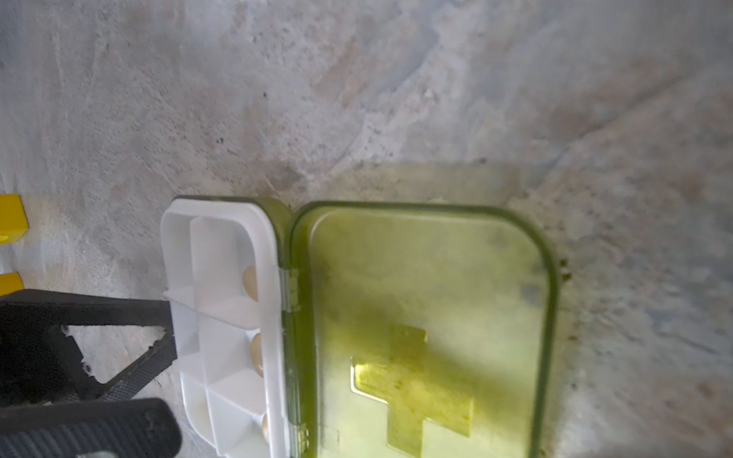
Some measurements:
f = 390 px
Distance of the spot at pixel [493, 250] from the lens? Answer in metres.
0.093 metres

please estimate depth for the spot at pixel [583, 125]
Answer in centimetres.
8.1 centimetres

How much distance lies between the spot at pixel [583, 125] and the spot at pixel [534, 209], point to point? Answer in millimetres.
17 millimetres

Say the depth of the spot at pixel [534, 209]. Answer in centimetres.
8.8 centimetres

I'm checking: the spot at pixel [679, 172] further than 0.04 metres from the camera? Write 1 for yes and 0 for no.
1

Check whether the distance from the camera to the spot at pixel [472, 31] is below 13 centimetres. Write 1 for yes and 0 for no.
1

